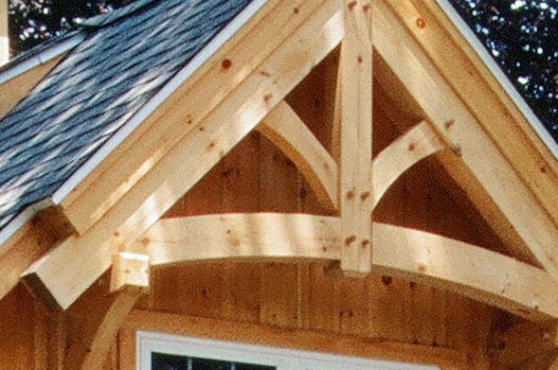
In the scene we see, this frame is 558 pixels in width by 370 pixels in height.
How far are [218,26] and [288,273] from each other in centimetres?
199

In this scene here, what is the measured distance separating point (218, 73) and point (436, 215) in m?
2.82

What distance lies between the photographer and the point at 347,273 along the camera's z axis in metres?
17.6

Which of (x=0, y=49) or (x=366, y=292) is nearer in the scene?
(x=366, y=292)

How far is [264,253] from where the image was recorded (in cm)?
1732

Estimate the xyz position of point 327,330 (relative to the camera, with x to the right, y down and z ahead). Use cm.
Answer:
(23, 70, 1894)

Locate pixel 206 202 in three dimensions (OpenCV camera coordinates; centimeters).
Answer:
(-34, 8, 1872)

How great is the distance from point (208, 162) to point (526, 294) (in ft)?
6.68

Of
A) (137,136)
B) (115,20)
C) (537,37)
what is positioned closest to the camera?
(137,136)

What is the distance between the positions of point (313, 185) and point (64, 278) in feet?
5.98

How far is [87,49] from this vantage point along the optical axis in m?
21.4

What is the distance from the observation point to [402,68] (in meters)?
18.3

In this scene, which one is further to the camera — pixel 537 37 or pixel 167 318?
pixel 537 37

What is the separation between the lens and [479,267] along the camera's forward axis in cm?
1829

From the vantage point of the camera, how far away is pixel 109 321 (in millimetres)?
16741

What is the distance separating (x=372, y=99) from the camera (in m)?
19.2

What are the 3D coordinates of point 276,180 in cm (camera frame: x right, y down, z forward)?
(-1, -2, 1914)

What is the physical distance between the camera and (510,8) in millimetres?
37124

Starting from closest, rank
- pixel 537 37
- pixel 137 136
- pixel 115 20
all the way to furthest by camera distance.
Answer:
pixel 137 136 → pixel 115 20 → pixel 537 37

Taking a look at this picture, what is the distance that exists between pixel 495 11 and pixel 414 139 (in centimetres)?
1872

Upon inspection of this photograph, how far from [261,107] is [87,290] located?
114 cm

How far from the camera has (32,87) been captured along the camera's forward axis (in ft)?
70.5
